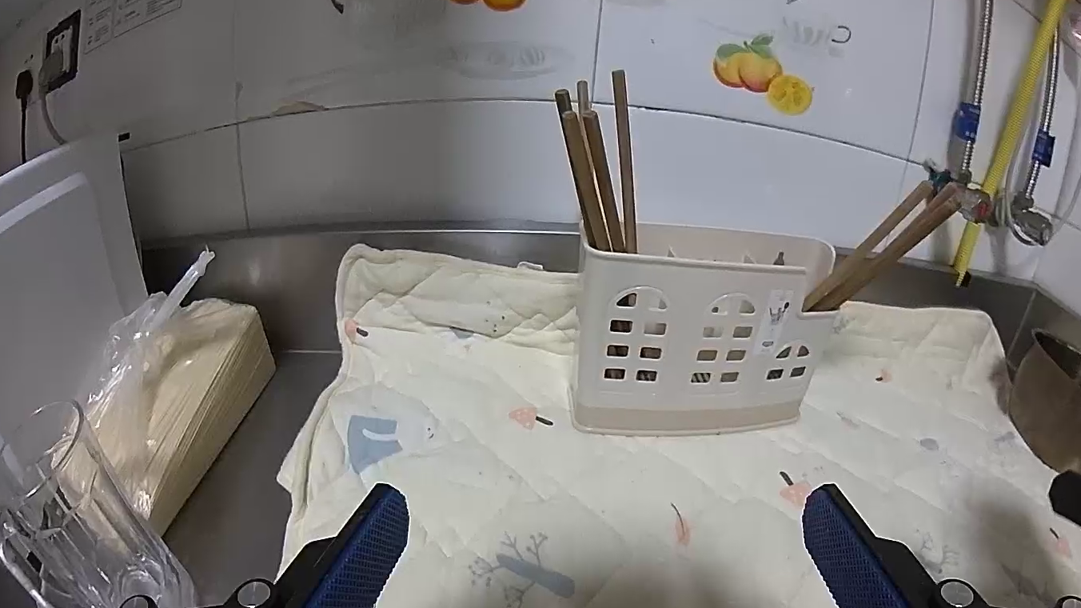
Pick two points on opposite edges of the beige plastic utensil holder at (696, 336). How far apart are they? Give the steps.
Physical size ≈ 15.4 cm
Edges: (699, 432), (712, 229)
Size in pixels = √((712 - 699)² + (432 - 229)²) = 203 px
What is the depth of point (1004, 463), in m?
0.352
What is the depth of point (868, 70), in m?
0.367
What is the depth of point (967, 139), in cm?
37.3
